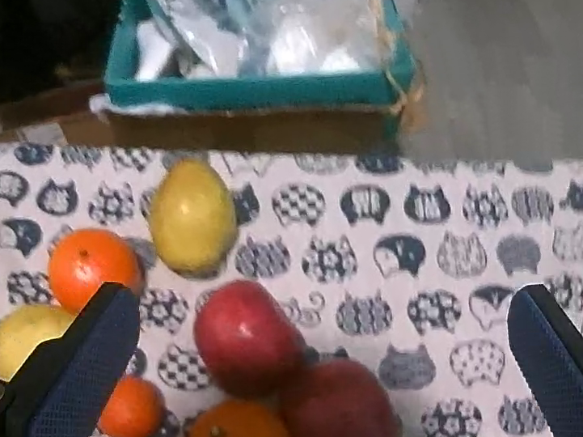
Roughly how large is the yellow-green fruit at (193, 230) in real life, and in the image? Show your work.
Actual size ≈ 8.2 cm
Edge pixels: (182, 160), (201, 274)
Size in the image = √((201 - 182)² + (274 - 160)²) = 116 px
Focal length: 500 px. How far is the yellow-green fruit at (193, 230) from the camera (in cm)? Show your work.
Distance from the camera = focal length × actual size / size in the image = 500 × 8.2 / 116 = 35.3 cm
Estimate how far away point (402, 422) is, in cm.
30.2
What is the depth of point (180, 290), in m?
0.353
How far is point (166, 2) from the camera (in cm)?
55.8
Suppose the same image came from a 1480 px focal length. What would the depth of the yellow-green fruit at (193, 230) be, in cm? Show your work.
Distance from the camera = focal length × actual size / size in the image = 1480 × 8.2 / 116 = 104.6 cm
